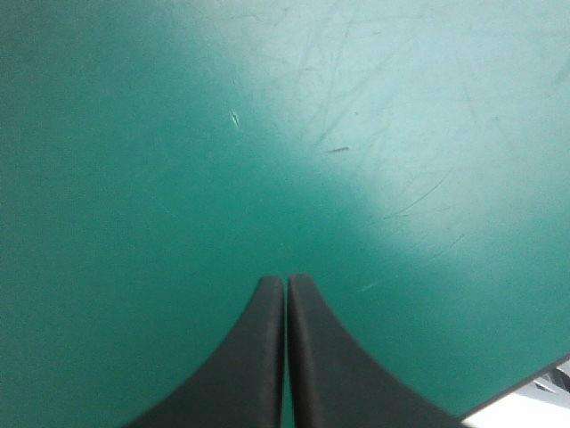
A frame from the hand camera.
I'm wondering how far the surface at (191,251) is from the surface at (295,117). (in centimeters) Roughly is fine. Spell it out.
Eight centimetres.
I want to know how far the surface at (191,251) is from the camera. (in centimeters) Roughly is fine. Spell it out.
Twenty-one centimetres.
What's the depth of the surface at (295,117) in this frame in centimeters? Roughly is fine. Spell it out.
Twenty-one centimetres.
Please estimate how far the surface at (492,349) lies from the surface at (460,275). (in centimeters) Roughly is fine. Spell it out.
Four centimetres.
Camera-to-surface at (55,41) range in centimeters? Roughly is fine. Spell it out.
Twenty-two centimetres.
